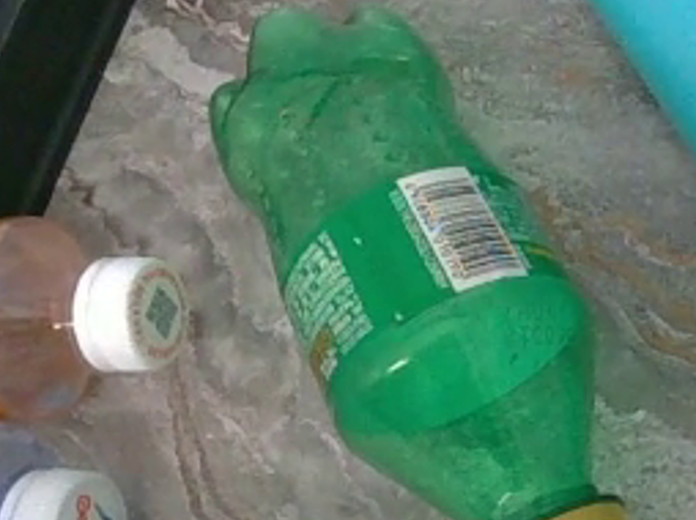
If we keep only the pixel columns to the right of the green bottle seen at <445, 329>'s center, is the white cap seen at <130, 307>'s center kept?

no

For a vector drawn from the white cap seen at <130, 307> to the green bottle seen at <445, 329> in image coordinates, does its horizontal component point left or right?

right

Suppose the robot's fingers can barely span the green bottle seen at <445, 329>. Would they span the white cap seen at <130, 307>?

yes

